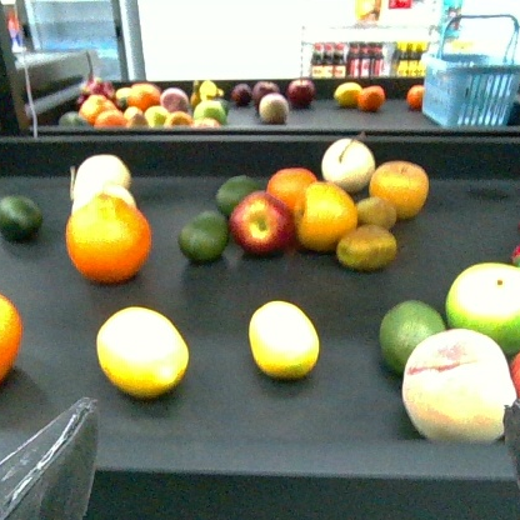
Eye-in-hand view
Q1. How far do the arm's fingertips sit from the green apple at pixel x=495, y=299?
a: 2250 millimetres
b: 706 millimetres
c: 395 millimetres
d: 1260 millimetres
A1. c: 395 millimetres

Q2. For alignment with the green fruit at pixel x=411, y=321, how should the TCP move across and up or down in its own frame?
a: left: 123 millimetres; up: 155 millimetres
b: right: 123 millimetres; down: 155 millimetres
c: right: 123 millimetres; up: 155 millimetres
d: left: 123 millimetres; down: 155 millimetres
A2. b: right: 123 millimetres; down: 155 millimetres

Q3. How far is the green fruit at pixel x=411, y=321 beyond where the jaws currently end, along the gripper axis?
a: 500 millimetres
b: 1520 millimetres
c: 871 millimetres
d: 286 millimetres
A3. d: 286 millimetres

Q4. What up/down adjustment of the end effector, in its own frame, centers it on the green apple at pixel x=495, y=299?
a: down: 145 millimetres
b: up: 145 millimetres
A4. a: down: 145 millimetres

